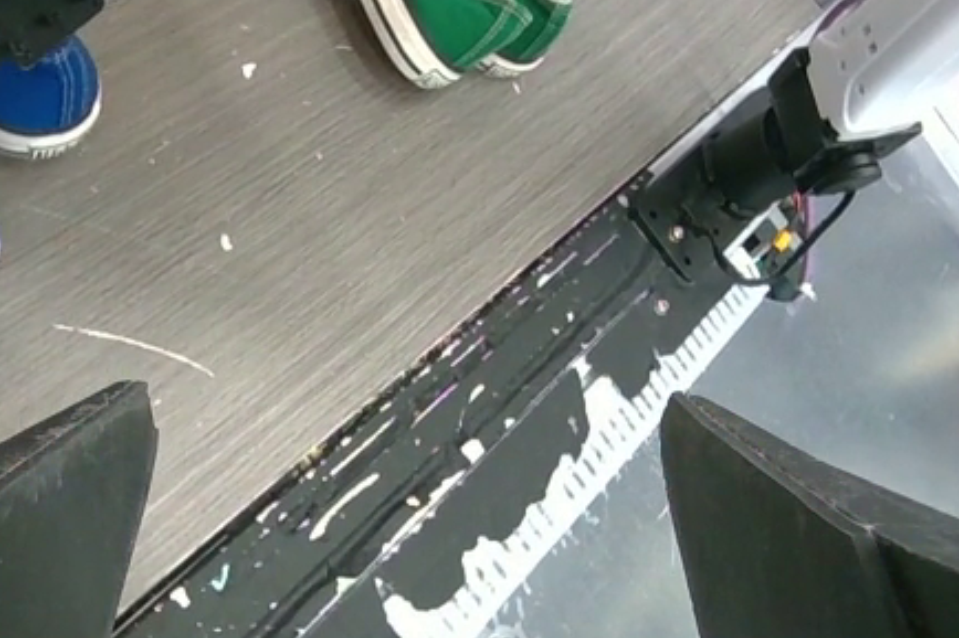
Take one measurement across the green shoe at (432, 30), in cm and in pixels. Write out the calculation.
True size ≈ 8.3 cm
Opposite edges: (372, 22), (514, 43)
Size in pixels = √((514 − 372)² + (43 − 22)²) = 144 px
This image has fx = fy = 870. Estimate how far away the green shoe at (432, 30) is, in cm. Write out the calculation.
Depth = focal length × true size / size in pixels = 870 × 8.3 / 144 = 50.1 cm
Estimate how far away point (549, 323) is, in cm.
54.2
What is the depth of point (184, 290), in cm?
44.6
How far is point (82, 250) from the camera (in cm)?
42.8
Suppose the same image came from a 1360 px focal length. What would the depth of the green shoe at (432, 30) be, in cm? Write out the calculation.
Depth = focal length × true size / size in pixels = 1360 × 8.3 / 144 = 78.4 cm
